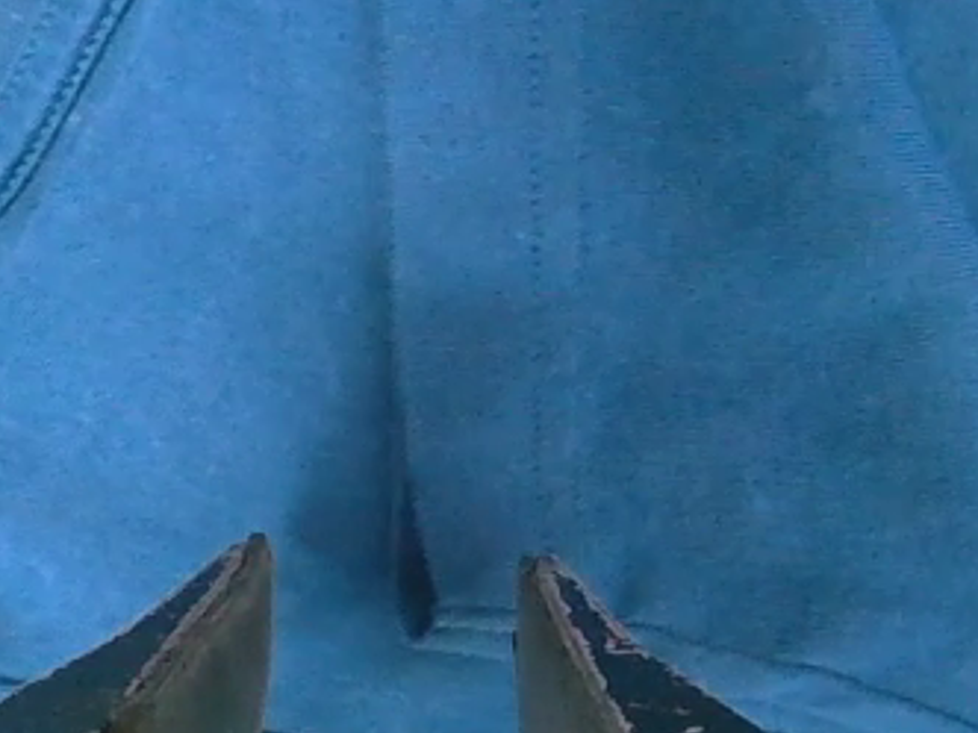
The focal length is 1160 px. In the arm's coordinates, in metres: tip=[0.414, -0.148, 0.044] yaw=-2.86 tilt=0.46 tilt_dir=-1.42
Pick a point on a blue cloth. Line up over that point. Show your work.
Blue cloth: at (773, 175)
Going straight down, the gripper lands at: (389, 500)
Gap right in the image ~ 0.049 m
Gap up in the image ~ 0.048 m
Image right, in the arm's axes = (cos(yaw), sin(yaw)) = (cos(-2.86), sin(-2.86)) = (-0.961, -0.278)
Image up, in the arm's axes = (-sin(yaw), cos(yaw)) = (0.278, -0.961)
Move = gap right * image right + gap up * image up = 0.049 * (-0.961, -0.278) + 0.048 * (0.278, -0.961) = (-0.034, -0.060) m
Goal = tip + move = (0.414, -0.148) + (-0.034, -0.060) = (0.380, -0.208) m
Distance to move = sqrt((-0.034)**2 + (-0.060)**2) = 0.069 m
Lined up before moving (within 0.02 m)? 0.069 >= 0.02, so no
